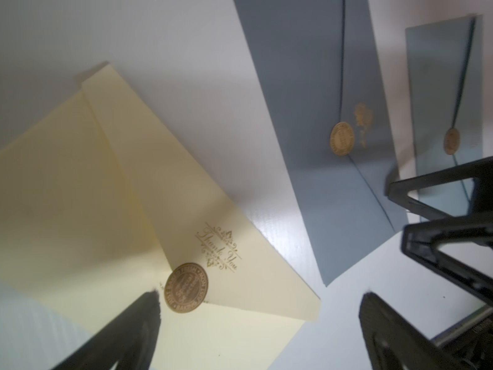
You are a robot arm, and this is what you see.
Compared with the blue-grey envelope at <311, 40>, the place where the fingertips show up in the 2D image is lower.
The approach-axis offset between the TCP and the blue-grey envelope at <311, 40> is 11.8 cm.
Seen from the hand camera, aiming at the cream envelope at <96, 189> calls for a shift up.
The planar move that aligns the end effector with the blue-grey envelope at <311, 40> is 3.8 cm to the right and 10.8 cm up.
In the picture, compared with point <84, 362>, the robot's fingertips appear higher.
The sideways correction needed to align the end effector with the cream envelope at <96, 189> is 9.3 cm to the left.
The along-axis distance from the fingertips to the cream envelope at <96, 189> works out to 4.2 cm.
